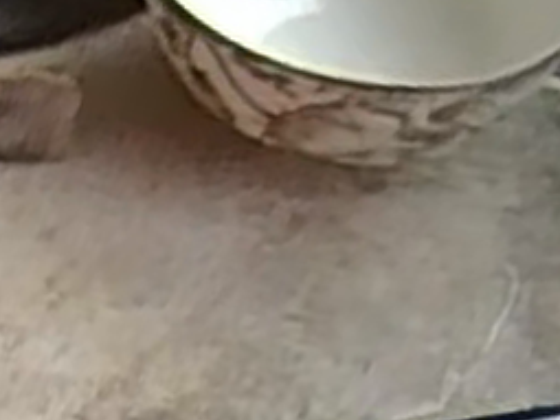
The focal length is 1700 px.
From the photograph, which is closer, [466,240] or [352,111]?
[352,111]

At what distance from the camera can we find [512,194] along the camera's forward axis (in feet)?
2.164

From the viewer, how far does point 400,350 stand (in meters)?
0.601

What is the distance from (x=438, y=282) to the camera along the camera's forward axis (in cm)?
62.5

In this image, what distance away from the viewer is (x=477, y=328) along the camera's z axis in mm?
617

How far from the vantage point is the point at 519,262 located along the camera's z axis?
0.642m

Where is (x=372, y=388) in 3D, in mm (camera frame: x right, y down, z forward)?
(32, 61, 589)

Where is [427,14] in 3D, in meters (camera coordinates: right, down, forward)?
(0.060, -0.080, 0.696)

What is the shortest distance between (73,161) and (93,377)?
9.7 centimetres

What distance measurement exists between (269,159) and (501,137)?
0.094 metres

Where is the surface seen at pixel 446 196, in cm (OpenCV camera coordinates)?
(6.4, -0.5, 66.0)

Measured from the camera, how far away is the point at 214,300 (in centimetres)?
60.3

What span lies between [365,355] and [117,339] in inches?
3.43

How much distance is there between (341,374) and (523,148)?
5.61 inches

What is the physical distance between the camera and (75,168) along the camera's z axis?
630 millimetres

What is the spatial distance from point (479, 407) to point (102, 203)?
0.512 ft

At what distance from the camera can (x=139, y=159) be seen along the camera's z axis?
0.643 metres

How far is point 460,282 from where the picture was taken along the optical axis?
62.8 centimetres

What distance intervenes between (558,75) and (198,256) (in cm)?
19.5
